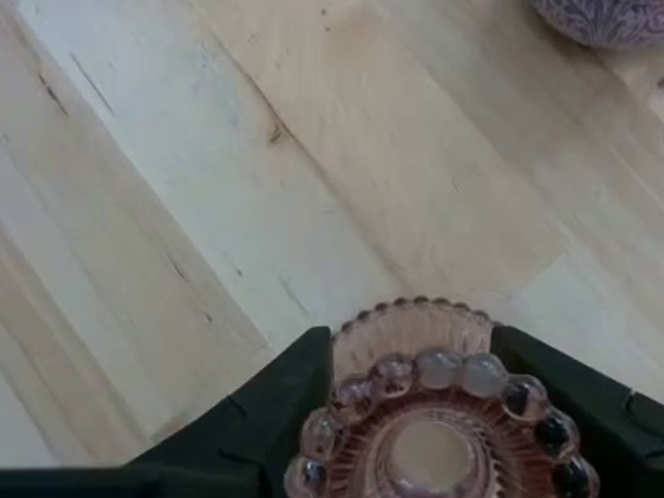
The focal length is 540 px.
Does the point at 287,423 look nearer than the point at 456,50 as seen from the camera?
Yes

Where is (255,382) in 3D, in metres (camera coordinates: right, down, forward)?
(-0.011, 0.020, 0.080)

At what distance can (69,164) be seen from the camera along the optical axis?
0.180 meters

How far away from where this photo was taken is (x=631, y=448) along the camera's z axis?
58mm

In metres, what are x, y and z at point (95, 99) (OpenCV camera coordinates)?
(-0.076, -0.048, 0.182)

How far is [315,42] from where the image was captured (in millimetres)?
175

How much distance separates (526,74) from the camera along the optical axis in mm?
163

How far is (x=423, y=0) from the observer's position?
0.172 metres

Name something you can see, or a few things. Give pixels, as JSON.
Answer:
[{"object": "pink glass holder", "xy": [428, 450]}]

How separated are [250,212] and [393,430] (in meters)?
0.107

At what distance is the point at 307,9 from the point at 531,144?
0.274 ft

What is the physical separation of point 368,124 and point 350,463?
117 mm

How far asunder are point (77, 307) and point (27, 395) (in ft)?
0.098

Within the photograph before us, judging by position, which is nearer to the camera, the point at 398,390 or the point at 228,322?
the point at 398,390

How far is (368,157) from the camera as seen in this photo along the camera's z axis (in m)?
0.166

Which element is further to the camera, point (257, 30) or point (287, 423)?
point (257, 30)

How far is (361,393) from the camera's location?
0.072m

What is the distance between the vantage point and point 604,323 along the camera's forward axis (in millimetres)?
147
